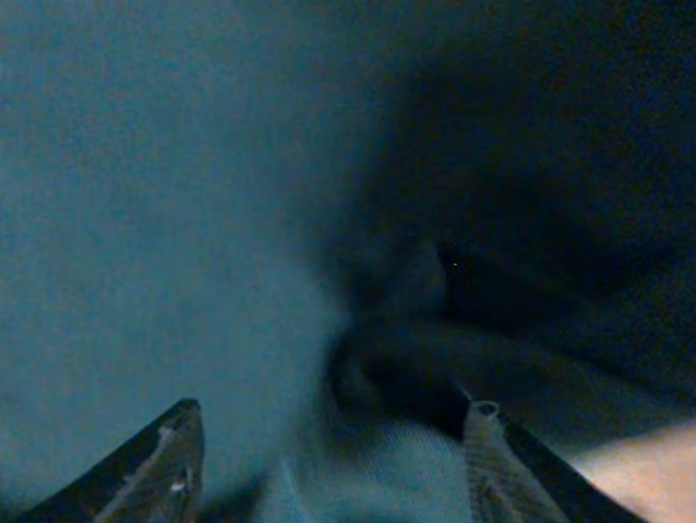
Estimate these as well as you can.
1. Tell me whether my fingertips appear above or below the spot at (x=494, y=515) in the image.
Above
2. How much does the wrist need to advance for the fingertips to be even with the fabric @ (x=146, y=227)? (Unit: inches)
2.6 inches
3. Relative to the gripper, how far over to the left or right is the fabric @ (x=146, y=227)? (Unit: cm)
Left: 5.8 centimetres
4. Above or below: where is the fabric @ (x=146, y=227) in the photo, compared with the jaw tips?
Above
